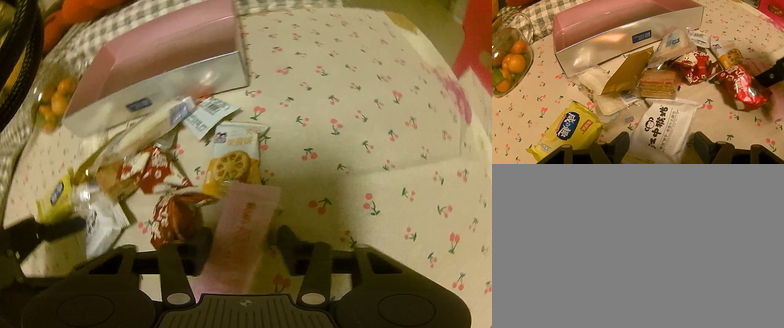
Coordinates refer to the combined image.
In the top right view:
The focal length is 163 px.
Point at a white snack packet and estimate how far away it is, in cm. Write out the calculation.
Location: (663, 133)
Endpoints: (636, 127), (686, 141)
Size in the image = √((686 − 636)² + (141 − 127)²) = 52 px
Real size ≈ 5.0 cm
Distance from the camera = focal length × real size / size in the image = 163 × 5.0 / 52 = 15.7 cm
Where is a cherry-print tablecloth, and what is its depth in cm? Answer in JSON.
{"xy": [740, 15], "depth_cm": 34.9}
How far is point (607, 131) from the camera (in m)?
0.168
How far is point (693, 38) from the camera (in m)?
0.240
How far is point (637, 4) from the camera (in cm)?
35.9
